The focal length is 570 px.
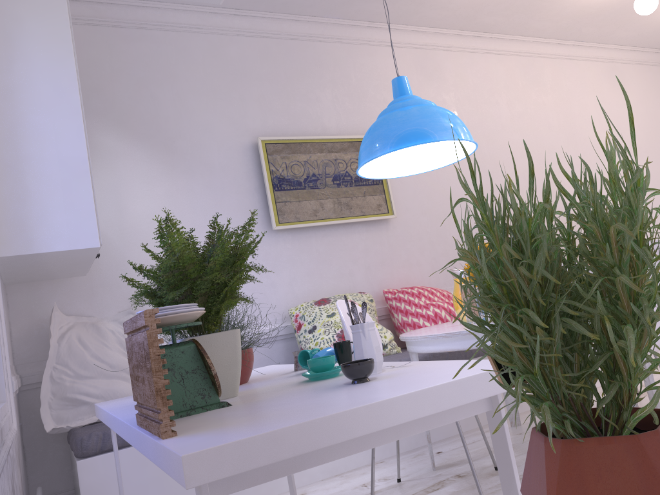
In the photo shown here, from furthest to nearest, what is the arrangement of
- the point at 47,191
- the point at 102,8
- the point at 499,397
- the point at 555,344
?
the point at 102,8
the point at 47,191
the point at 499,397
the point at 555,344

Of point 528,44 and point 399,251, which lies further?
point 528,44

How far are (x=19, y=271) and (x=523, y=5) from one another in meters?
4.10

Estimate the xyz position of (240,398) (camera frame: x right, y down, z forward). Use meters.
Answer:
(-0.23, 0.38, 1.44)

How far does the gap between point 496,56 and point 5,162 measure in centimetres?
415

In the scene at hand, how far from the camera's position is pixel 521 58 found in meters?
5.20

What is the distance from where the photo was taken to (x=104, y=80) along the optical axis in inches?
136

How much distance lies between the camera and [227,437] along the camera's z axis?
924mm

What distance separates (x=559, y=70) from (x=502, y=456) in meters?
5.01

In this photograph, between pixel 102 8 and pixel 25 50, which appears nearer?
pixel 25 50

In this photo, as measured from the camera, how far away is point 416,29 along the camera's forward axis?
4.60m

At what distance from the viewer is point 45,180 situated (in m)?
2.33

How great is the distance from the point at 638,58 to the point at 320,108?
3.94 m

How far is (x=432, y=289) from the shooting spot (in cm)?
393

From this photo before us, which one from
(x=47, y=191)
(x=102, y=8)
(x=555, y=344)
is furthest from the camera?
(x=102, y=8)

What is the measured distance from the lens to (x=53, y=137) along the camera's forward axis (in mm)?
2372

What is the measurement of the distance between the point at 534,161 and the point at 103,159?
3547 millimetres

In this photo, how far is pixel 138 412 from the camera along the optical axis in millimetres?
1277

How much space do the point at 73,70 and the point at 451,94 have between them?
313 cm

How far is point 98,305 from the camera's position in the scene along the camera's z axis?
3.21 metres

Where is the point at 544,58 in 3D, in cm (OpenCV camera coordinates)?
(201, -177, 534)

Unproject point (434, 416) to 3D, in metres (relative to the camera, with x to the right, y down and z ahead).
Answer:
(0.21, 0.35, 1.17)

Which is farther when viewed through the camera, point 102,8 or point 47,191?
point 102,8
